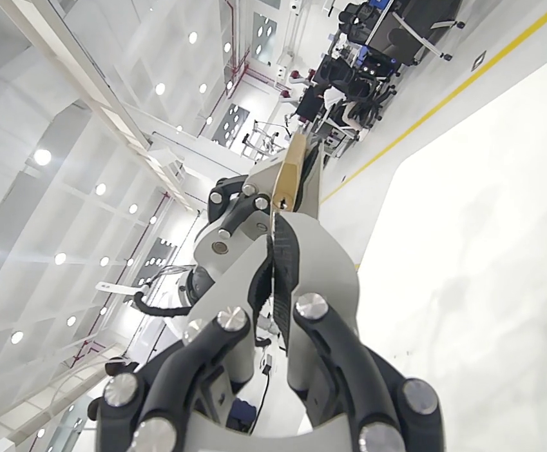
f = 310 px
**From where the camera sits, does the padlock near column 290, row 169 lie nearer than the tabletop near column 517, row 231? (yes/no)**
yes

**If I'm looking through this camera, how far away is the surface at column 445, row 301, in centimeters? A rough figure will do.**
33 centimeters

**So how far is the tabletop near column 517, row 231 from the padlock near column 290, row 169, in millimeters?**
235 millimeters

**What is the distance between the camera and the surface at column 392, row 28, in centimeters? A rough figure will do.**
327 centimeters

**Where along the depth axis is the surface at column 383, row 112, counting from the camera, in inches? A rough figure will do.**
162 inches

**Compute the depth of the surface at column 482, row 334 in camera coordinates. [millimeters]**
262 millimeters

